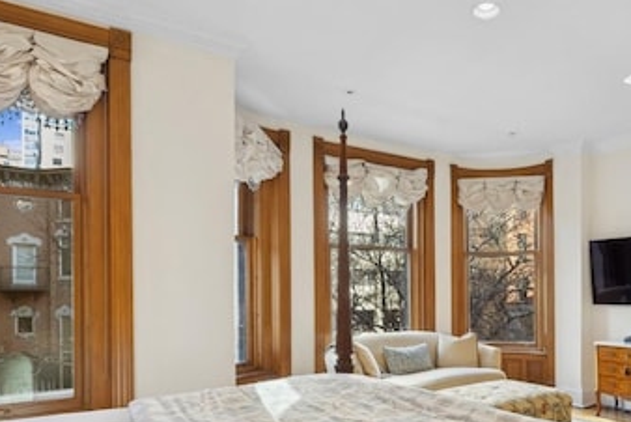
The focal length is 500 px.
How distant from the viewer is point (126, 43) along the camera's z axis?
3247 mm

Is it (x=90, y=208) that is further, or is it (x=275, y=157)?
(x=275, y=157)

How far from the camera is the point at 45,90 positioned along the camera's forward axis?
305 cm

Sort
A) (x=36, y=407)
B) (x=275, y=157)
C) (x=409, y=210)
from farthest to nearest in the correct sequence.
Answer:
(x=409, y=210)
(x=275, y=157)
(x=36, y=407)

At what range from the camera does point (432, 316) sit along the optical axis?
203 inches

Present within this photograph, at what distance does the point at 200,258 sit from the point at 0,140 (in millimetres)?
1141

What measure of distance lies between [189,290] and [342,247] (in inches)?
37.7

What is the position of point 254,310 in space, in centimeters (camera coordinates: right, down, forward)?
(-50, 91, 456)

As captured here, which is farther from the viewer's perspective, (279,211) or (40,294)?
(279,211)

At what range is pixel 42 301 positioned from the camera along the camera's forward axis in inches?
120

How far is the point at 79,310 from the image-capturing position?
3056mm

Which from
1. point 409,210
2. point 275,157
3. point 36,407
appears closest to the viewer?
point 36,407

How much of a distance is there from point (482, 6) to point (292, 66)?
1.41 metres

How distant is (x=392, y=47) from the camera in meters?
3.31

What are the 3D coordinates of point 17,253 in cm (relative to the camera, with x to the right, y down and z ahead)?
(-152, 26, 305)

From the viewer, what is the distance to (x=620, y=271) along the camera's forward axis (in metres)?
4.38

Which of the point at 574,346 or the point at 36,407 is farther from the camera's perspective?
the point at 574,346

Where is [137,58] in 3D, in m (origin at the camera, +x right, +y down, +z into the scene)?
(-0.96, -0.84, 3.29)

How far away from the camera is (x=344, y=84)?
3.93m

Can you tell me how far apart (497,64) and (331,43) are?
1.12m

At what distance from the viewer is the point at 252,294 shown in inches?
180

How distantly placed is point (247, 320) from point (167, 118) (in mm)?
1958

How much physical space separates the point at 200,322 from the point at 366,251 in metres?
2.30
